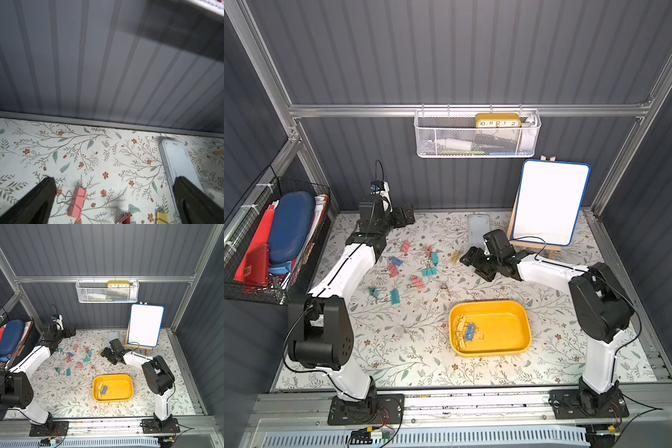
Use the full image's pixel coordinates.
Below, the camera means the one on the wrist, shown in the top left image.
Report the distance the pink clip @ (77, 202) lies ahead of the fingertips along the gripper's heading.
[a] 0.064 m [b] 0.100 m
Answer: b
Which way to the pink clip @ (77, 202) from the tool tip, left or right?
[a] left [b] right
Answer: a
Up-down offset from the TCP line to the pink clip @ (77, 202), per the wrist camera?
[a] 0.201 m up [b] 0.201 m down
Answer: b
